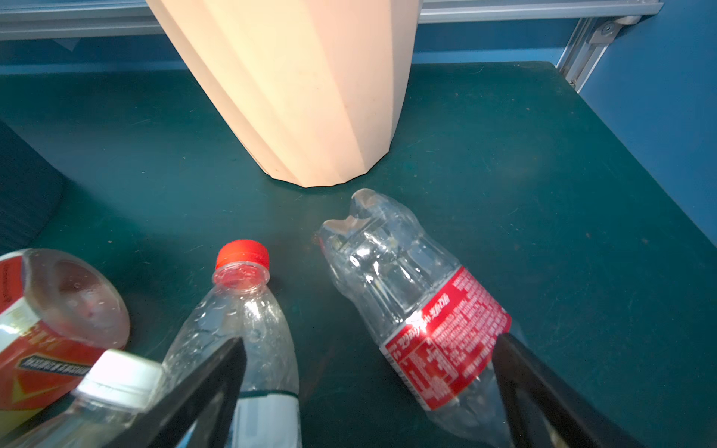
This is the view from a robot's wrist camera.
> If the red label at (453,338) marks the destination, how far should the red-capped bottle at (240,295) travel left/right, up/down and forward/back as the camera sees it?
Right: 4 in; down: 0 in; back: 1 in.
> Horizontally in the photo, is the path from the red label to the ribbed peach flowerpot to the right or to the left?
Left.
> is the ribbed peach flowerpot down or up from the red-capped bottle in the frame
Up.
